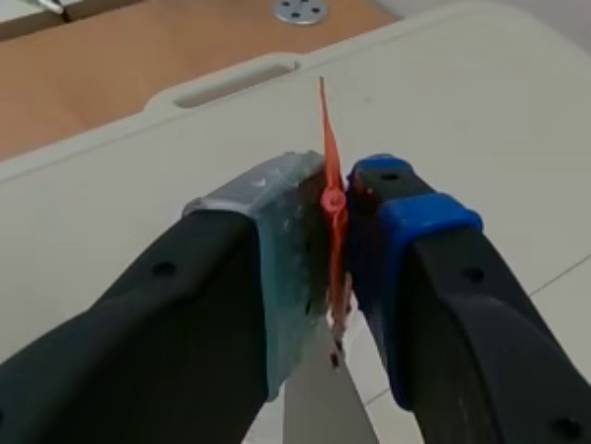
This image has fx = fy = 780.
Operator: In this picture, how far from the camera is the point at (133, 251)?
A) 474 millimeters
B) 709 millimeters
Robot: A
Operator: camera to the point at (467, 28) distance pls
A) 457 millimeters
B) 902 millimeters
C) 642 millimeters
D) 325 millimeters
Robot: C
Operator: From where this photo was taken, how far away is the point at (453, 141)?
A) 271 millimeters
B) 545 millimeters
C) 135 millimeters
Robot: B
